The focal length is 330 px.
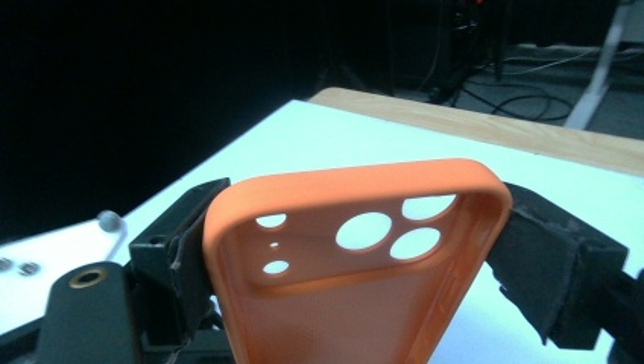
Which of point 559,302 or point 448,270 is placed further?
point 448,270

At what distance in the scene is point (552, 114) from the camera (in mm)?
1412

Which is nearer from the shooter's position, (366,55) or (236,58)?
(236,58)

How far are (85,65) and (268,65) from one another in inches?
26.05

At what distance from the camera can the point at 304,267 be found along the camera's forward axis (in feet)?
0.29

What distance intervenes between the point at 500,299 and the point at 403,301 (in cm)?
19.8

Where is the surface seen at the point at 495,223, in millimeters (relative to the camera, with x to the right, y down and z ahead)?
(43, 11, 81)

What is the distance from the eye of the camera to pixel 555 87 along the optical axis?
61.24 inches

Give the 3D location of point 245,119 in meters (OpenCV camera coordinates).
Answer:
(-0.300, -0.245, 1.301)

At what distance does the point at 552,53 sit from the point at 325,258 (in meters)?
2.23

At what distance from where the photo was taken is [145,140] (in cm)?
97.9

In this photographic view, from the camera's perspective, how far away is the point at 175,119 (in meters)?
1.05

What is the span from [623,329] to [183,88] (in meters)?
1.15

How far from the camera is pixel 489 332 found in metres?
0.25

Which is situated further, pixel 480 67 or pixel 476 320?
pixel 480 67

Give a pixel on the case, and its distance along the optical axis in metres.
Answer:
(342, 302), 0.102 metres

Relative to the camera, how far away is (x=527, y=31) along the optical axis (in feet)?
6.00

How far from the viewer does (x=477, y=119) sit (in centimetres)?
48.5
